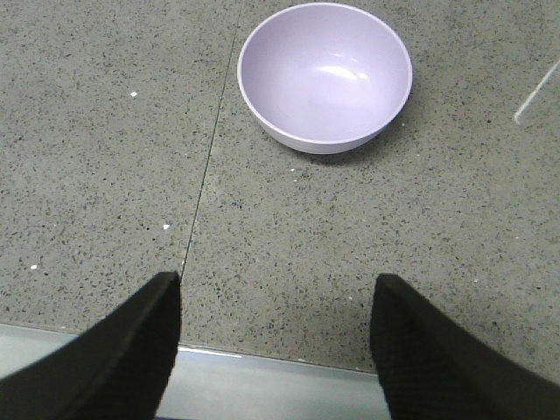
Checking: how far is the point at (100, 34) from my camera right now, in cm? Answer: Estimated at 42 centimetres.
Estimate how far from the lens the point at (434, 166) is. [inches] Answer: Around 14 inches.
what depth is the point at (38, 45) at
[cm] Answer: Approximately 42 centimetres.
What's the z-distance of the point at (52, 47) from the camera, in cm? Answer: It's roughly 42 centimetres from the lens.
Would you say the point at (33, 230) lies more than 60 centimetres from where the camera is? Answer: No
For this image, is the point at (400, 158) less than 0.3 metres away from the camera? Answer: No
